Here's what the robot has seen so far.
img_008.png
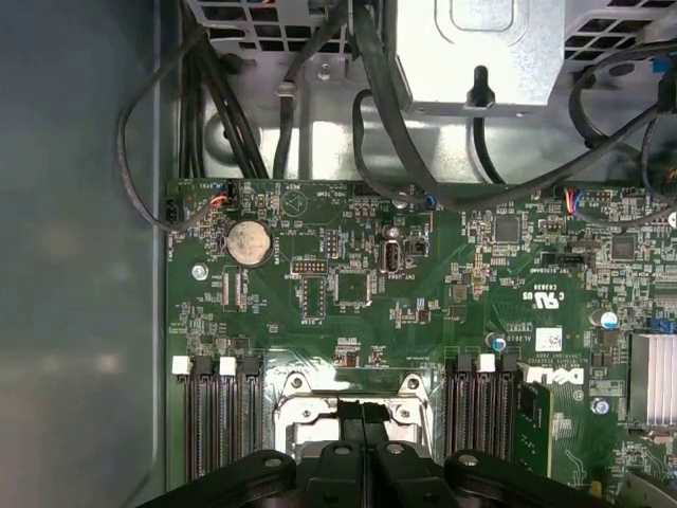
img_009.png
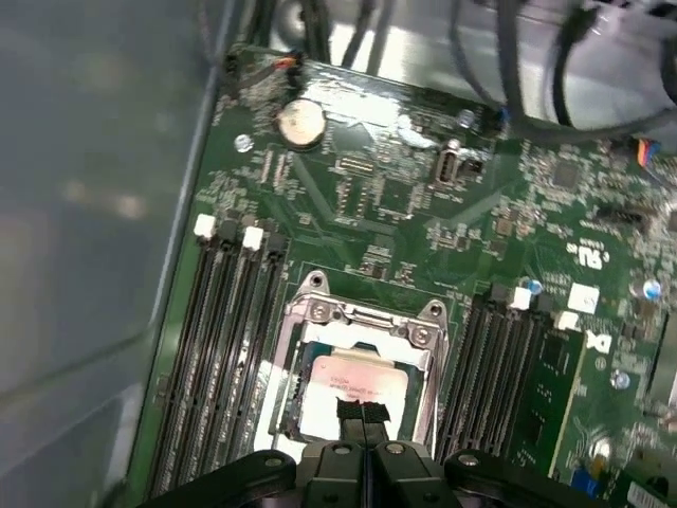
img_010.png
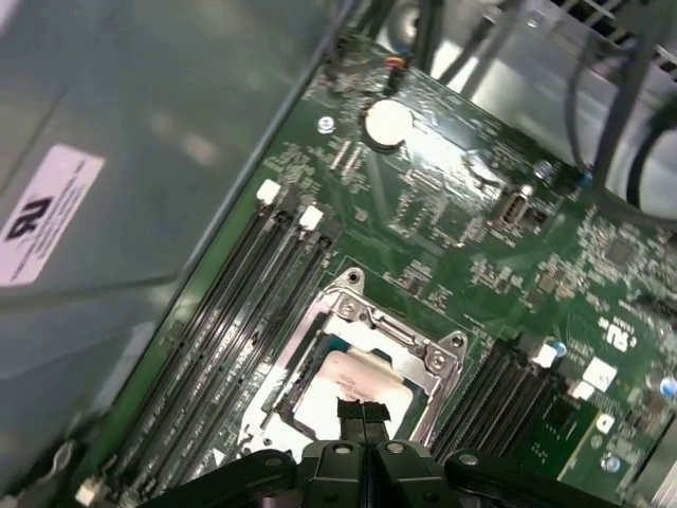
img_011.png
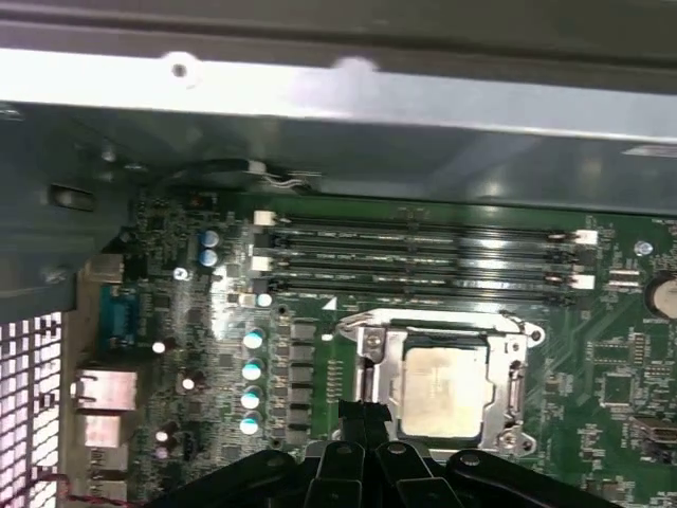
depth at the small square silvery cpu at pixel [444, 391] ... 20 cm
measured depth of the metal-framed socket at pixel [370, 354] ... 21 cm
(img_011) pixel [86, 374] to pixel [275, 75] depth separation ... 12 cm
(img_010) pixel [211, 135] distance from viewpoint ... 13 cm
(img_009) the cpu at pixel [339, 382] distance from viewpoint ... 18 cm
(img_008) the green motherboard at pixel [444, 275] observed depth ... 20 cm
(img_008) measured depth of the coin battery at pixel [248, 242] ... 19 cm
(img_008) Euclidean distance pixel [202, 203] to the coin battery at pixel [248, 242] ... 3 cm
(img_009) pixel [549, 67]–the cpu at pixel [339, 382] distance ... 18 cm
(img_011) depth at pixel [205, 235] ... 20 cm
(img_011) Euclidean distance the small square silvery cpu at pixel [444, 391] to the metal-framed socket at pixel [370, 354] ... 4 cm
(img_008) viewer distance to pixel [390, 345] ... 20 cm
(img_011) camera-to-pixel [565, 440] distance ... 21 cm
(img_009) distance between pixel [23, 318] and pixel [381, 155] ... 15 cm
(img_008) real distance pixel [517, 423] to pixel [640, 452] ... 7 cm
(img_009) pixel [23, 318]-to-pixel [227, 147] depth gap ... 9 cm
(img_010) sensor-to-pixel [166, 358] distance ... 19 cm
